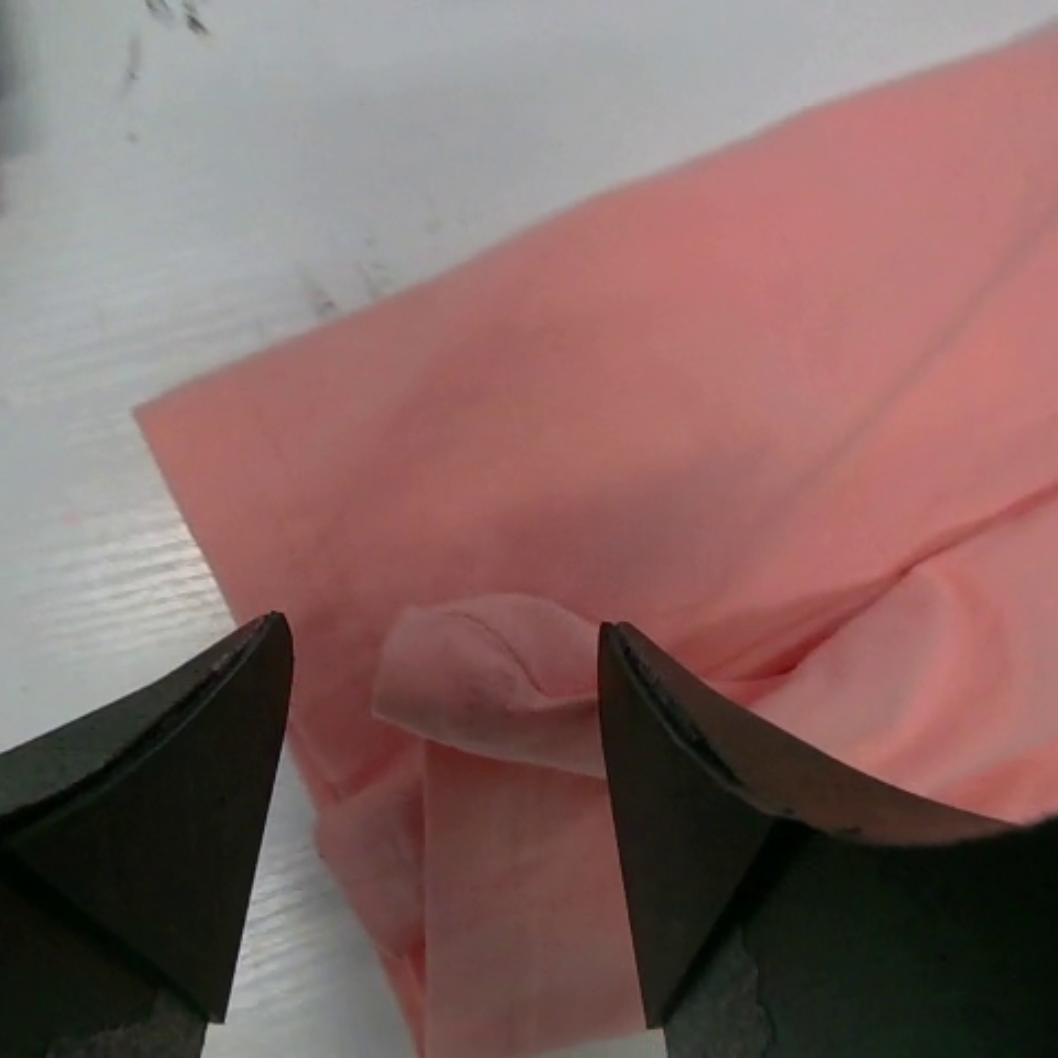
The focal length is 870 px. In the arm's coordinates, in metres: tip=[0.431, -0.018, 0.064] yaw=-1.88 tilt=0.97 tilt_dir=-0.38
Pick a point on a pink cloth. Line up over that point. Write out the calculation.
Pink cloth: pixel (818, 406)
Spot straight below the gripper: (435, 633)
Gap right in the image ~ 0.098 m
Gap up in the image ~ 0.055 m
Image right, in the arm's axes = (cos(yaw), sin(yaw)) = (cos(-1.88), sin(-1.88)) = (-0.304, -0.953)
Image up, in the arm's axes = (-sin(yaw), cos(yaw)) = (0.953, -0.304)
Move = gap right * image right + gap up * image up = 0.098 * (-0.304, -0.953) + 0.055 * (0.953, -0.304) = (0.023, -0.110) m
New position = tip + move = (0.431, -0.018) + (0.023, -0.110) = (0.454, -0.128) m
Distance to move = sqrt(0.023**2 + (-0.110)**2) = 0.112 m
Lined up before moving (within 0.02 m)? 0.112 >= 0.02, so no
